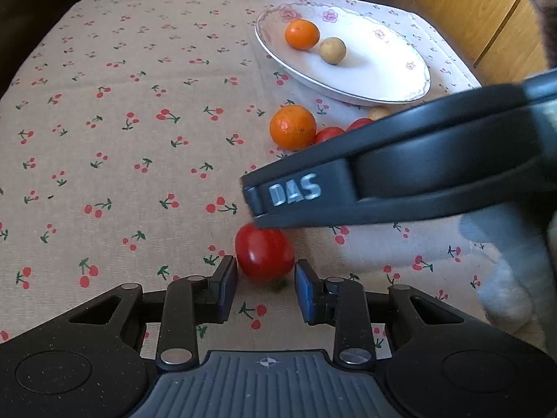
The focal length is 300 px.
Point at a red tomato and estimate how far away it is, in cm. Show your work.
Location: (265, 254)
Edge pixels: (244, 225), (279, 277)
Apparent span = √((279 − 244)² + (277 − 225)²) = 63 px
Physical span ≈ 3.3 cm
Distance = focal length × physical span ÷ apparent span = 300 × 3.3 ÷ 63 = 15.7 cm
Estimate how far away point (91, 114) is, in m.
0.213
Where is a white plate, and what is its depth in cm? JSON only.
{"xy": [382, 69], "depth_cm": 30.3}
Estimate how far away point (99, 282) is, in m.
0.154
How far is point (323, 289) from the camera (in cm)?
11.1
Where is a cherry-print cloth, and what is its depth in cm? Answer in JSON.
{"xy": [121, 140], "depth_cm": 20.6}
